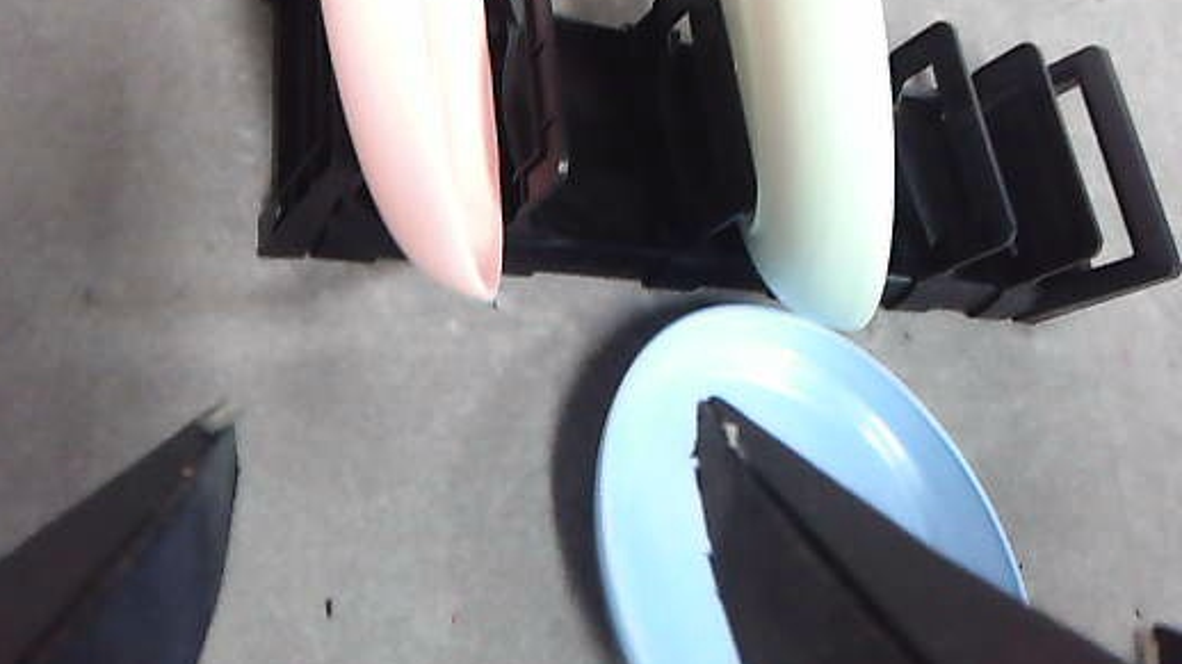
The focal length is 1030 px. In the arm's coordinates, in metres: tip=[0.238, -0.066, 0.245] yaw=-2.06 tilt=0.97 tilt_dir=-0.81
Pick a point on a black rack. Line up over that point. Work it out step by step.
Black rack: pixel (621, 126)
Spot straight below the gripper: (151, 656)
Gap right in the image ≈ 0.164 m
Gap up in the image ≈ 0.216 m
Image right, in the arm's axes = (cos(yaw), sin(yaw)) = (cos(-2.06), sin(-2.06)) = (-0.470, -0.883)
Image up, in the arm's axes = (-sin(yaw), cos(yaw)) = (0.883, -0.470)
Move = gap right * image right + gap up * image up = 0.164 * (-0.470, -0.883) + 0.216 * (0.883, -0.470) = (0.114, -0.246) m
Target = tip + move = (0.238, -0.066) + (0.114, -0.246) = (0.352, -0.312) m
Distance to move = sqrt(0.114^2 + (-0.246)^2) = 0.271 m
Lined up to begin with (within 0.02 m)? 0.271 >= 0.02, so no
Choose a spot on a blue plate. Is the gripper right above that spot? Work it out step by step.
Blue plate: pixel (783, 368)
Spot straight below the gripper: (151, 656)
Gap right in the image ≈ 0.231 m
Gap up in the image ≈ 0.115 m
Image right, in the arm's axes = (cos(yaw), sin(yaw)) = (cos(-2.06), sin(-2.06)) = (-0.470, -0.883)
Image up, in the arm's axes = (-sin(yaw), cos(yaw)) = (0.883, -0.470)
Move = gap right * image right + gap up * image up = 0.231 * (-0.470, -0.883) + 0.115 * (0.883, -0.470) = (-0.007, -0.258) m
Target = tip + move = (0.238, -0.066) + (-0.007, -0.258) = (0.231, -0.324) m
Distance to move = sqrt((-0.007)^2 + (-0.258)^2) = 0.258 m
Lined up (within 0.02 m)? 0.258 >= 0.02, so no
